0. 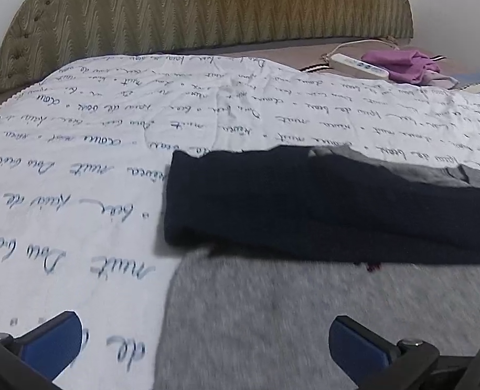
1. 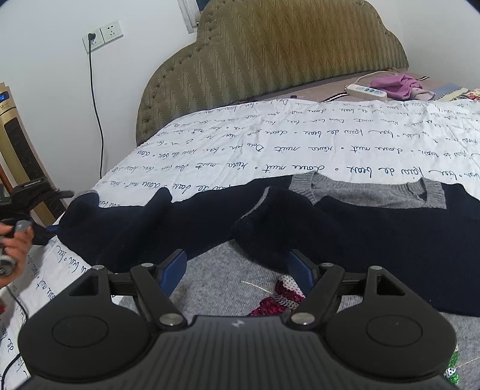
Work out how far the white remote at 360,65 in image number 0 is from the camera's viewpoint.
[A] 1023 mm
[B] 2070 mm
A
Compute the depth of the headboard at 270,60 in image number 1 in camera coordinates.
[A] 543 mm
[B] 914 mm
B
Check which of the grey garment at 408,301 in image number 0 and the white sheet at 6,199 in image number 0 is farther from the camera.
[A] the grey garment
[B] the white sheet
B
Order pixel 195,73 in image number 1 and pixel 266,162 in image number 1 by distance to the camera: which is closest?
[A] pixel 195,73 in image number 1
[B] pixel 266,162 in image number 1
B
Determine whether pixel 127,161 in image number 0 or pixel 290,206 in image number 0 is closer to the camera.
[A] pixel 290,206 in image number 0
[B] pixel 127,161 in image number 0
A
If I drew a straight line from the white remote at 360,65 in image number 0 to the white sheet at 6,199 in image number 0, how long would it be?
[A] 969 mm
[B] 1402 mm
A
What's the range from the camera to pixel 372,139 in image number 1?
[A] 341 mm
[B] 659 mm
A
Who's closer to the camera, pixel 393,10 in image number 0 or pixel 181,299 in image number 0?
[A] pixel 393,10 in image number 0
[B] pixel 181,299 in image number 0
B
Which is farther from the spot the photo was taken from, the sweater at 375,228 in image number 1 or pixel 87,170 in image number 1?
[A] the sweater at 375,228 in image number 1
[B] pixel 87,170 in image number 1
B
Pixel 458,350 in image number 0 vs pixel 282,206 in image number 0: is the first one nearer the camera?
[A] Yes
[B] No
A
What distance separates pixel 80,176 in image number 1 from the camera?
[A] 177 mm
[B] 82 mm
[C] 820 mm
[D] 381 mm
C
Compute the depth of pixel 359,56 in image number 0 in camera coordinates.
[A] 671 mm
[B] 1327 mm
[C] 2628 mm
B
